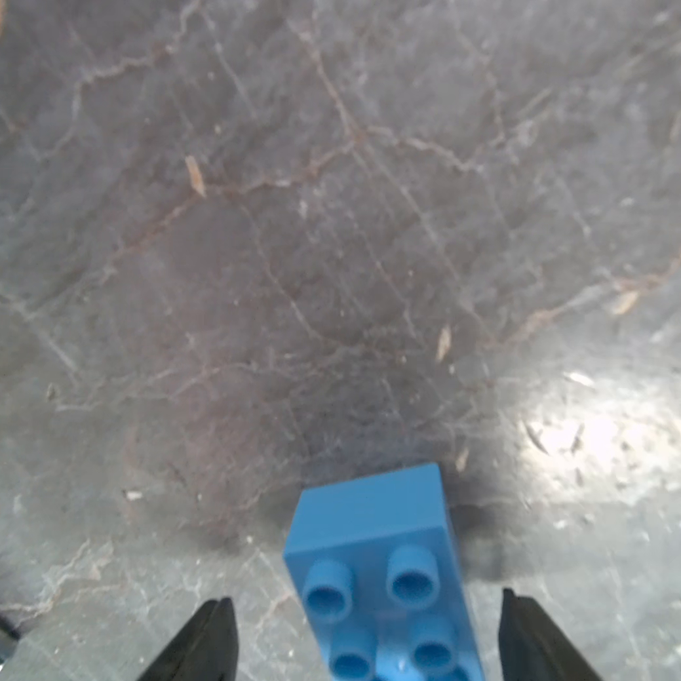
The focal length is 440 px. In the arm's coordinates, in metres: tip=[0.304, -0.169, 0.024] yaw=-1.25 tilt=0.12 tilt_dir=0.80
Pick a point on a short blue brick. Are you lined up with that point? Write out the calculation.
Short blue brick: pixel (369, 547)
Going straight down, the gripper lands at: (360, 632)
Error right in the image ~ 0.003 m
Error up in the image ~ 0.027 m
Image right, in the arm's axes = (cos(yaw), sin(yaw)) = (cos(-1.25), sin(-1.25)) = (0.315, -0.949)
Image up, in the arm's axes = (-sin(yaw), cos(yaw)) = (0.949, 0.315)
Move = error right * image right + error up * image up = 0.003 * (0.315, -0.949) + 0.027 * (0.949, 0.315) = (0.027, 0.006) m
Target = tip + move = (0.304, -0.169) + (0.027, 0.006) = (0.331, -0.163) m
Distance to move = sqrt(0.027**2 + 0.006**2) = 0.028 m
Lined up (within 0.02 m)? 0.028 >= 0.02, so no
